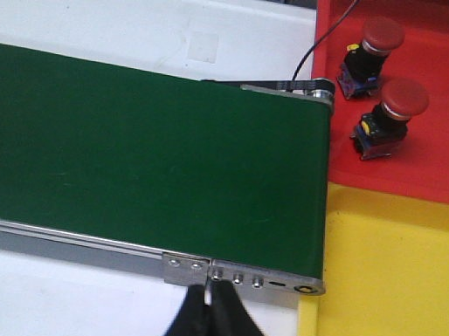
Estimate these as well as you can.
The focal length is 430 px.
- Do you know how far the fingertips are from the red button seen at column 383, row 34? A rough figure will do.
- approx. 14 in
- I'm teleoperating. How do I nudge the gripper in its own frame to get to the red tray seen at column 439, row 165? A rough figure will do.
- right 9 in, down 2 in and forward 12 in
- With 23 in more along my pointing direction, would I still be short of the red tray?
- no
